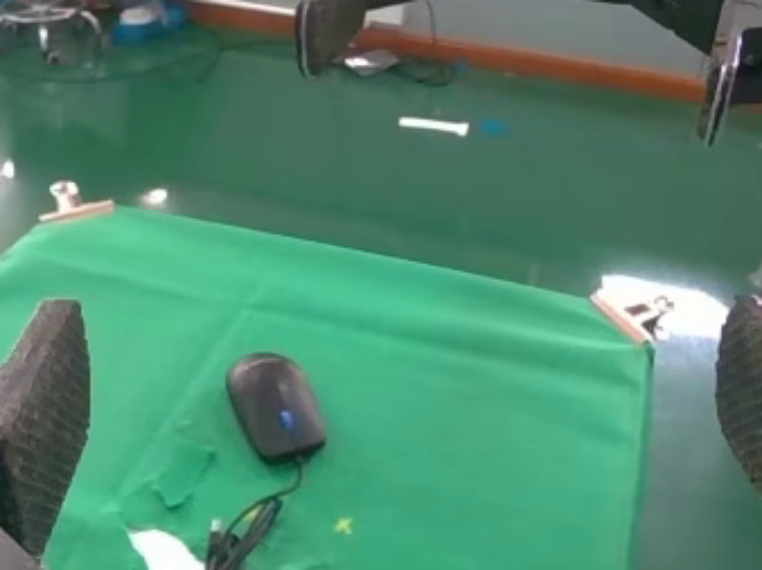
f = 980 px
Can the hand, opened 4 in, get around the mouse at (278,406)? Yep.
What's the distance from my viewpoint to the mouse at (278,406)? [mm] 698 mm.
